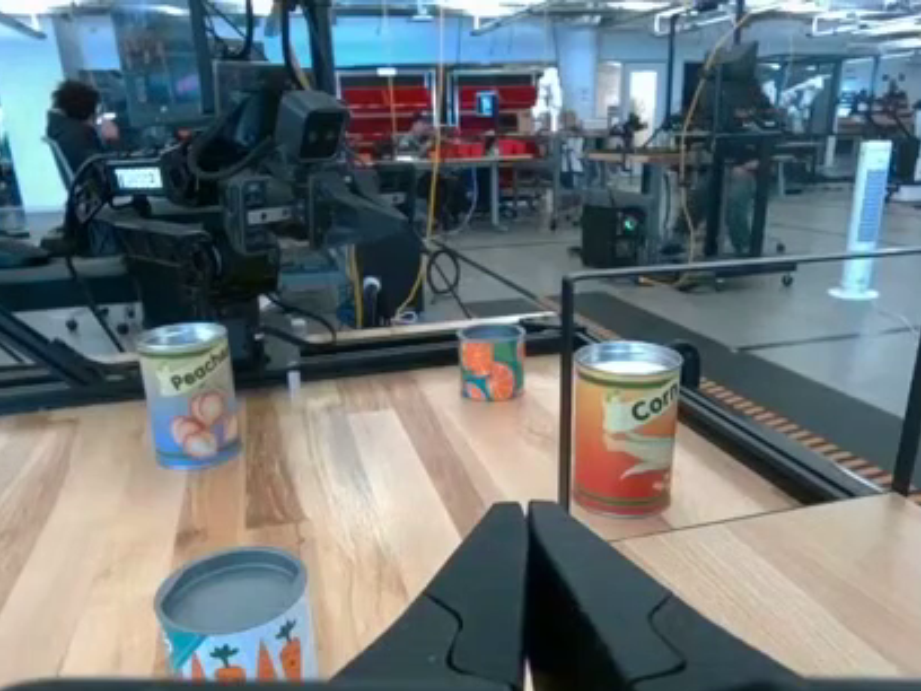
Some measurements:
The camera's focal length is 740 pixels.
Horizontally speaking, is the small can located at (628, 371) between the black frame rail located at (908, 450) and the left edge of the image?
yes
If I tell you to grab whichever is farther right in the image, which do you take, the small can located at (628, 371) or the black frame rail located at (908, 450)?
the black frame rail
